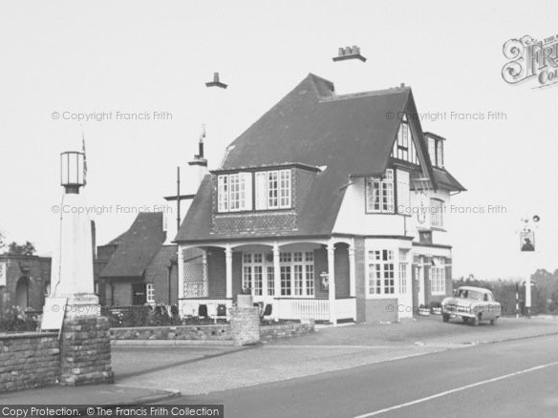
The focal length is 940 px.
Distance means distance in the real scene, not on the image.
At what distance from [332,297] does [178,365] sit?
13.9 m

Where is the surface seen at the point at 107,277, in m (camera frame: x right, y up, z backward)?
(-8.57, -3.42, -47.03)

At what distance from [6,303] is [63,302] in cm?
2891

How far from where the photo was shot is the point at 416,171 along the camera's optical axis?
136 ft

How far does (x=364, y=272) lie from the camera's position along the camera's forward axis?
1471 inches

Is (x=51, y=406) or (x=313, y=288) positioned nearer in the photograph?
(x=51, y=406)

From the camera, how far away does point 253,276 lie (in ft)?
131

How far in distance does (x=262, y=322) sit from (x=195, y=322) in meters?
2.50

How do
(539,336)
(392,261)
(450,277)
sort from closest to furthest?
(539,336) → (392,261) → (450,277)

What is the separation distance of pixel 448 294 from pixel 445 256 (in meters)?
1.92

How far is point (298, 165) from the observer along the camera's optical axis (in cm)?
3730

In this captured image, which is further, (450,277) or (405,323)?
(450,277)

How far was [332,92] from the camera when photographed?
44.6m

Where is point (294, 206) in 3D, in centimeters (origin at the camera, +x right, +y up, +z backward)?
(63, 10, -3734)

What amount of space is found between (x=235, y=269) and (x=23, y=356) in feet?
76.1

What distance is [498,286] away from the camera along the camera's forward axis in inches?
2367

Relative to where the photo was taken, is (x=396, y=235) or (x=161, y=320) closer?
(x=161, y=320)

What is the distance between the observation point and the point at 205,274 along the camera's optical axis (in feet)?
135

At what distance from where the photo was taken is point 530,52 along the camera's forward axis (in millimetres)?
31831

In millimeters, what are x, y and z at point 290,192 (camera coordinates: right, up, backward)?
(478, 669, -37467)

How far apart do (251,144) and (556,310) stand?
2589cm

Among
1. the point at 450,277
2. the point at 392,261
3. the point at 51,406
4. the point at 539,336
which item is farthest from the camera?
the point at 450,277

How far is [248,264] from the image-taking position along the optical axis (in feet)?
131
